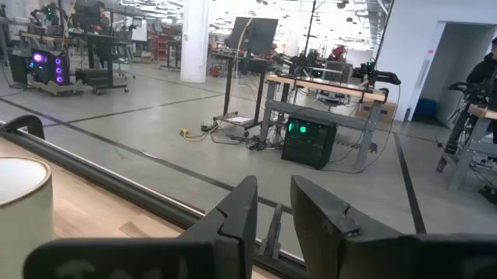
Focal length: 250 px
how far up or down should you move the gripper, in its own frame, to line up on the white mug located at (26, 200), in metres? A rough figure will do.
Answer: Move 0.05 metres down.
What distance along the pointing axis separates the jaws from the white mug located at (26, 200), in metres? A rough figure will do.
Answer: Estimated 0.06 metres.
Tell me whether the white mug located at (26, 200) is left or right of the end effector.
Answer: For the white mug located at (26, 200), it's left.
